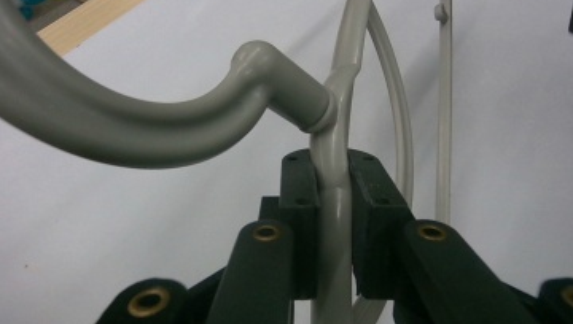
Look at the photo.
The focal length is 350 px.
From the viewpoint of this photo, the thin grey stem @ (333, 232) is 0.087 m away.
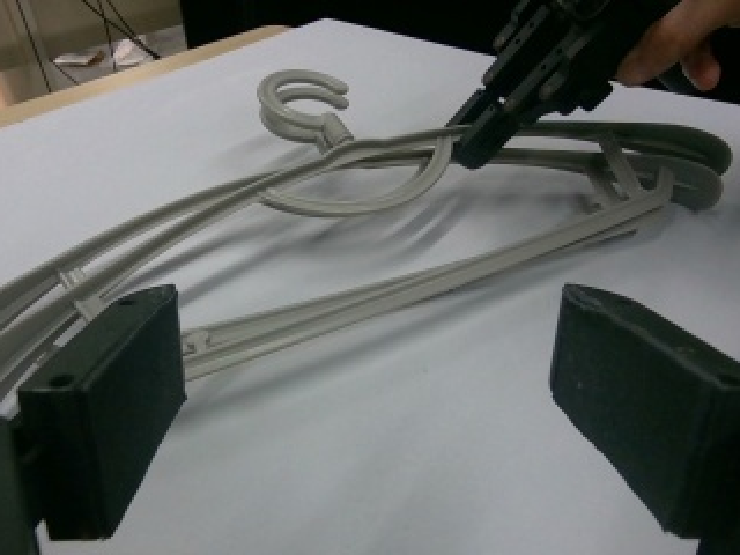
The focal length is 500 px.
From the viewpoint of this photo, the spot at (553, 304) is 0.268 m away.
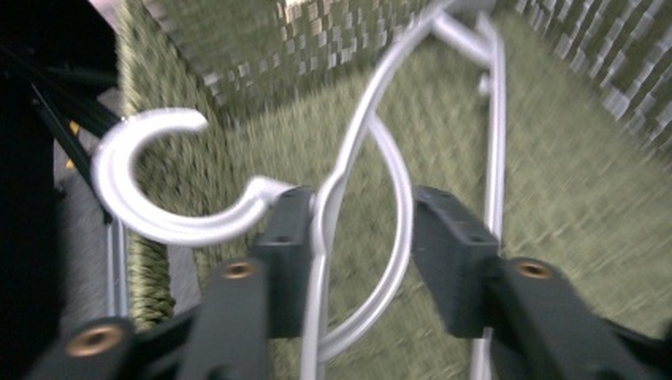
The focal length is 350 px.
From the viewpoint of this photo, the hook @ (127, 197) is 0.114 m away.
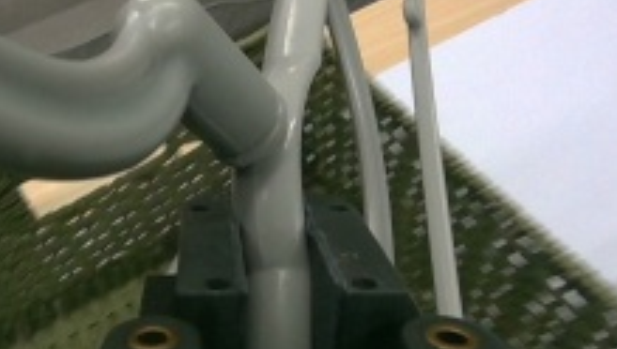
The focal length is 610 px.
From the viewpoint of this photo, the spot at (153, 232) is 0.376 m away.
